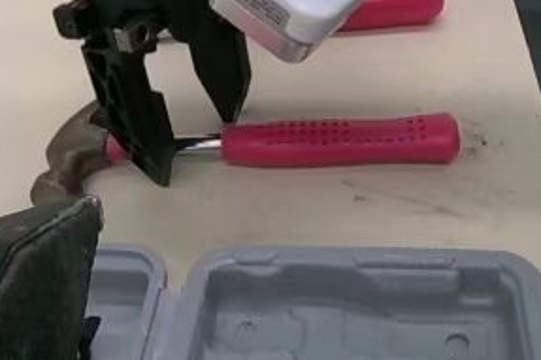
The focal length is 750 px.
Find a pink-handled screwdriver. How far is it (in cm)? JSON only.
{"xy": [428, 136], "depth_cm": 31.3}
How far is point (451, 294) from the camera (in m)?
0.248
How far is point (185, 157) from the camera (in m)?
0.334
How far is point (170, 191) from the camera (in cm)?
31.6
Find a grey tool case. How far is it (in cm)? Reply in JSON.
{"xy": [327, 343], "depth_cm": 24.0}
